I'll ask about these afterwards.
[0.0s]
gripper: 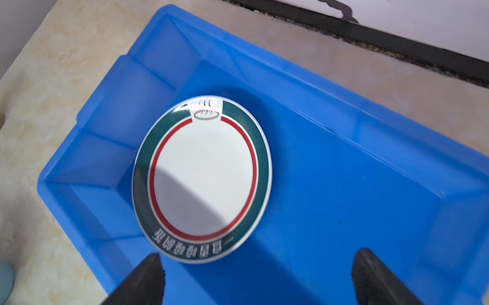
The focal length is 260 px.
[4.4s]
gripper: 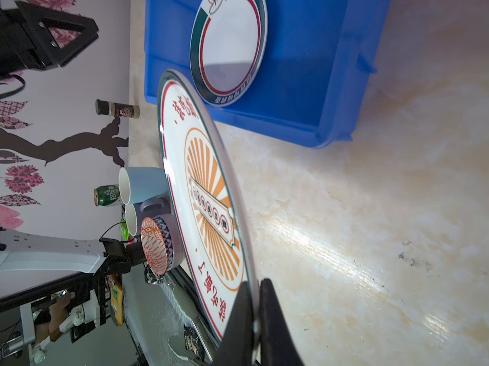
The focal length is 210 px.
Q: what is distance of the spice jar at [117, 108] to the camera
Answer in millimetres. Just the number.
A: 623
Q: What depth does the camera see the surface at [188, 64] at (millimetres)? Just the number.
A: 405
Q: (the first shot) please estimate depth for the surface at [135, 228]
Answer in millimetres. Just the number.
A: 318
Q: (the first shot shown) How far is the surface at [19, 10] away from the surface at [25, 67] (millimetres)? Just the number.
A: 143
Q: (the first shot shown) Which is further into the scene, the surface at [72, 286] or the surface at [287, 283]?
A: surface at [72, 286]
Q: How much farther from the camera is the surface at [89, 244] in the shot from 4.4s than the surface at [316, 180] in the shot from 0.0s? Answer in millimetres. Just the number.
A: 250
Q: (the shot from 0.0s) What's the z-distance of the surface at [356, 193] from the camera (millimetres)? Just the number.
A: 269
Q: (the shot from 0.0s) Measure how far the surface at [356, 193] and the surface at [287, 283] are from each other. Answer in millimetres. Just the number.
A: 111
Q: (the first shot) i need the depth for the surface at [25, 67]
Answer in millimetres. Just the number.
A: 523
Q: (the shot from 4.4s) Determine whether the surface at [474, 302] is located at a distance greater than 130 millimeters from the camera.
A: yes
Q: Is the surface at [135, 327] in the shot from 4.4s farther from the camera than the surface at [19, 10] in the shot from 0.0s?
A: yes
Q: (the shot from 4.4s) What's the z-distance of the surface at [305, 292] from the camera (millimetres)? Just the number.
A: 292
